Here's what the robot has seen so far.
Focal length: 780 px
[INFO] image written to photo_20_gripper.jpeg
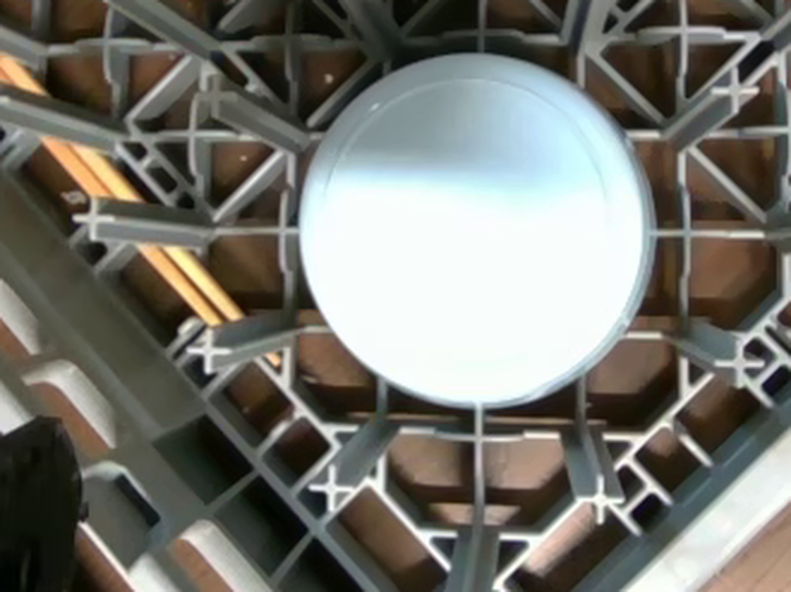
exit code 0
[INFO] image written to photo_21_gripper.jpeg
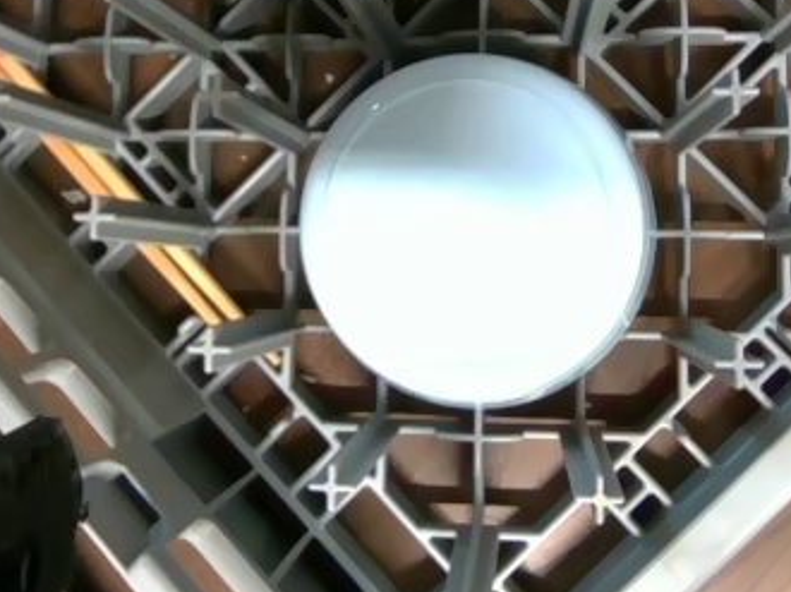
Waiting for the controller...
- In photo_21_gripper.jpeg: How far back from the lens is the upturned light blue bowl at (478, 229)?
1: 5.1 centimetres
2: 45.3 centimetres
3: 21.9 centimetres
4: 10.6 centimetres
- 3
